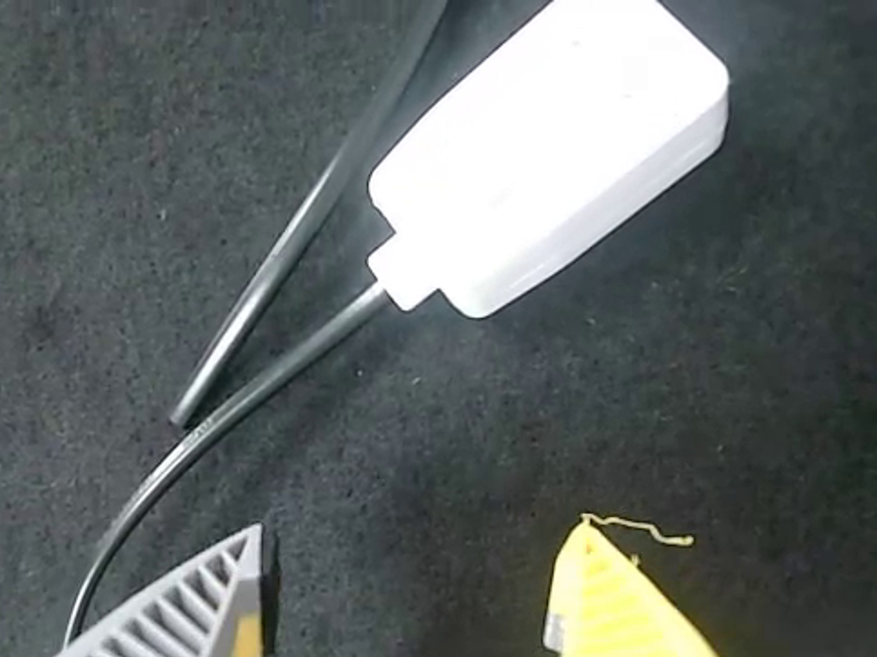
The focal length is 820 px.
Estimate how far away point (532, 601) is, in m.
0.133
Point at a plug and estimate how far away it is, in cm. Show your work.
Position in the image: (596, 107)
Endpoints: (473, 71), (600, 237)
Span in the image = sqrt((600 - 473)^2 + (237 - 71)^2) = 209 px
True span: about 3.3 cm
Depth = focal length * true span / span in the image = 820 * 3.3 / 209 = 12.9 cm
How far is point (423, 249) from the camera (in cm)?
13.1
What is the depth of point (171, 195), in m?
0.170
